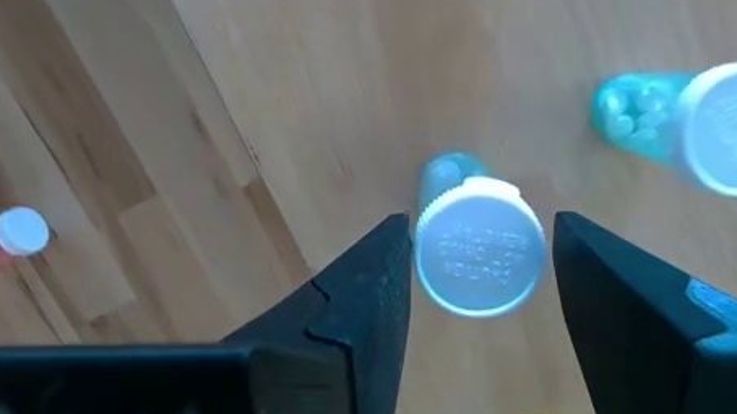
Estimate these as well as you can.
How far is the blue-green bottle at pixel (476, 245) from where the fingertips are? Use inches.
0.3
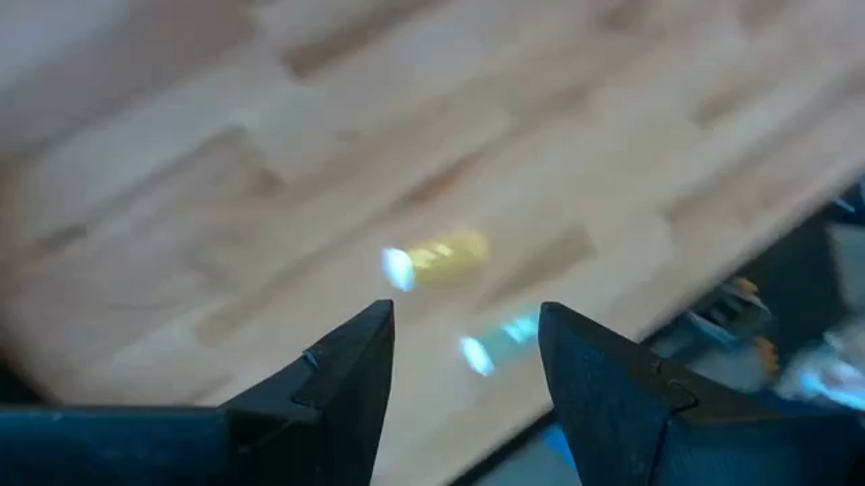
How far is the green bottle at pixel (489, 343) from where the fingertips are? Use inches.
9.7
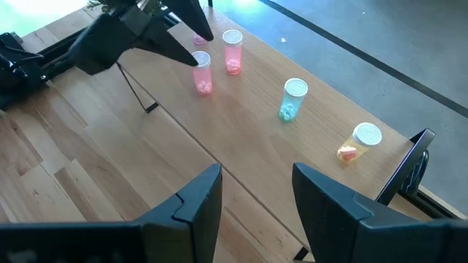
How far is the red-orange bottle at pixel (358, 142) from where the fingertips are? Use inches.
7.0
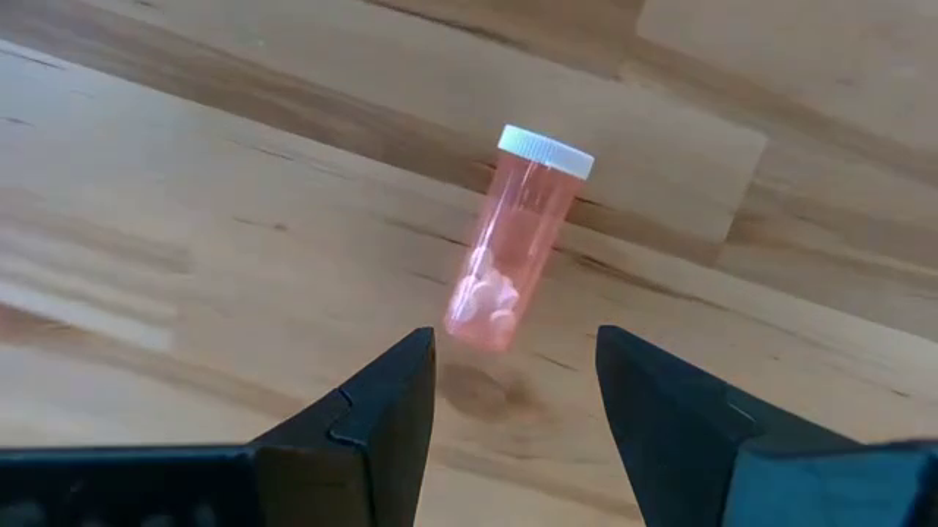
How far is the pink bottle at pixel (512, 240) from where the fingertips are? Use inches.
1.8
